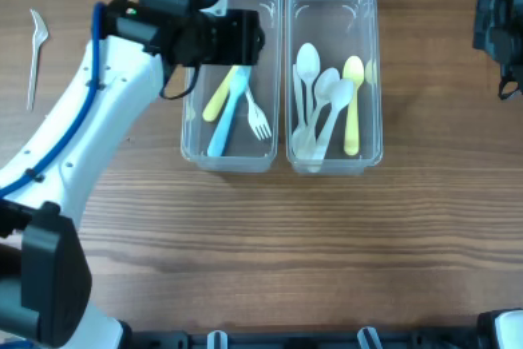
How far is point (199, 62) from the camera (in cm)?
73.4
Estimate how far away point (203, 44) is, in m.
0.67
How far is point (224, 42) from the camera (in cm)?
71.6
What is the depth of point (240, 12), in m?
0.71
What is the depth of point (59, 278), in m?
0.43
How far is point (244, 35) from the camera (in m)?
0.71
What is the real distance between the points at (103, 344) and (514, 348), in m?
0.44
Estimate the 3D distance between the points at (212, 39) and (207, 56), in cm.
2.7
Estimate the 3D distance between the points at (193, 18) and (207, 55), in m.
0.06
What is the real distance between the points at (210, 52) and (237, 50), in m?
0.03
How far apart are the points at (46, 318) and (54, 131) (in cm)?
13.9
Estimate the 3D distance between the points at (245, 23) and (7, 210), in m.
0.36
